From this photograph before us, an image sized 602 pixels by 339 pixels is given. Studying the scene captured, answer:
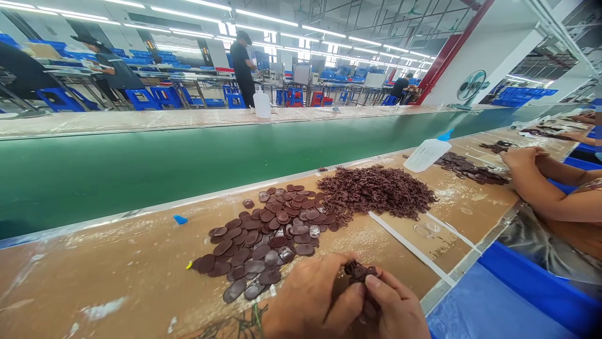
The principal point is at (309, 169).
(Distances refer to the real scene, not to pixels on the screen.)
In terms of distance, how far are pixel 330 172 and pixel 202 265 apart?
0.409 meters

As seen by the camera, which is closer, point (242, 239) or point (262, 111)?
point (242, 239)

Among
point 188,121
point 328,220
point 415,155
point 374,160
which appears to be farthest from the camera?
point 188,121

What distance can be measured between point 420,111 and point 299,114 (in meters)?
1.592

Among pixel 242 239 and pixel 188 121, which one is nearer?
pixel 242 239

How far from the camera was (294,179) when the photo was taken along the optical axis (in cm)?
45.9

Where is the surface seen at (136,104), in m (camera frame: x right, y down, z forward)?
(-3.089, -1.536, 2.603)

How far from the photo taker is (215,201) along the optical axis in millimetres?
361

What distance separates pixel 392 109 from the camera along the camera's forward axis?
1.645 meters

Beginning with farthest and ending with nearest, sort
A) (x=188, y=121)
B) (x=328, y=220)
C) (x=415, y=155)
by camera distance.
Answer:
1. (x=188, y=121)
2. (x=415, y=155)
3. (x=328, y=220)

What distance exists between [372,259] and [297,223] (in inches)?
6.55

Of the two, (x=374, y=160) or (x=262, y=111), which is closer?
(x=374, y=160)

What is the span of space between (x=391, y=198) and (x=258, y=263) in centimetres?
35.9

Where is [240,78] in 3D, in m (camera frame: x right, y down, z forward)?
(-1.196, -2.092, 2.541)

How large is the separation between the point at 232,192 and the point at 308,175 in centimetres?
23.1

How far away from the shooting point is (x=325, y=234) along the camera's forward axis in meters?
0.313

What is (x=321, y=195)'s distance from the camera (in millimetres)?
407

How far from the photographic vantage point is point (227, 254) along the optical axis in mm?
263

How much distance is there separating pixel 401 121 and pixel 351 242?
1.933m

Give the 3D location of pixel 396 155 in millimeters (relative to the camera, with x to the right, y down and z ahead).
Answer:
(386, -83, 648)

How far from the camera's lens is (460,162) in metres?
0.644

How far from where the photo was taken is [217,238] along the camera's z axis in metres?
0.287

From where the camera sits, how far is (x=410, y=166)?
1.843ft
